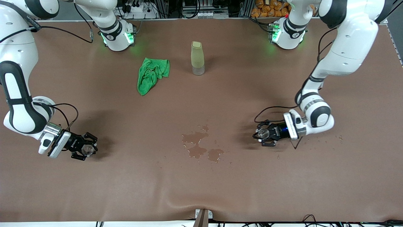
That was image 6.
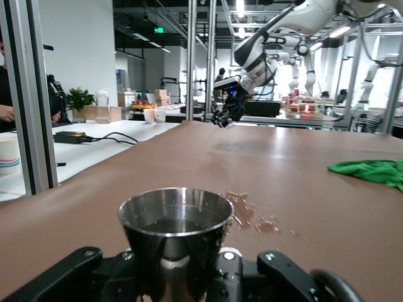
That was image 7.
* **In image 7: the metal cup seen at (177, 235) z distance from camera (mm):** 89
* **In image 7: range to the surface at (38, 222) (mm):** 368
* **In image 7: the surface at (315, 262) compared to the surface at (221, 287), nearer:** surface at (221, 287)
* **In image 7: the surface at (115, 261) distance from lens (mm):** 108
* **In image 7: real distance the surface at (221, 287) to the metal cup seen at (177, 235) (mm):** 25
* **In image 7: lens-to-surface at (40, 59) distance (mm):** 407
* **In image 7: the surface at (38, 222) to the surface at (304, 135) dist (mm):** 1194
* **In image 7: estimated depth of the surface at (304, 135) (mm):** 1256
